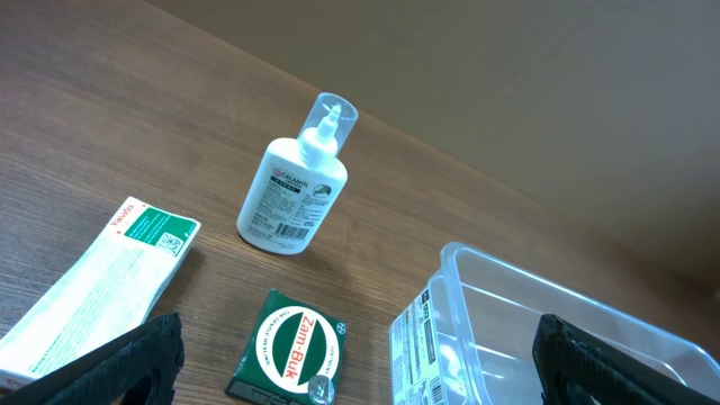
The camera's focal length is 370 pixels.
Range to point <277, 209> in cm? 27.8
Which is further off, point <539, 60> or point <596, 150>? point <596, 150>
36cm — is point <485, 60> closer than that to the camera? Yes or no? no
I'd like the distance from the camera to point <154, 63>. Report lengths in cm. 42.4
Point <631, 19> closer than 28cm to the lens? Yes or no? no
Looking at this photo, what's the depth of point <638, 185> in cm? 69.2
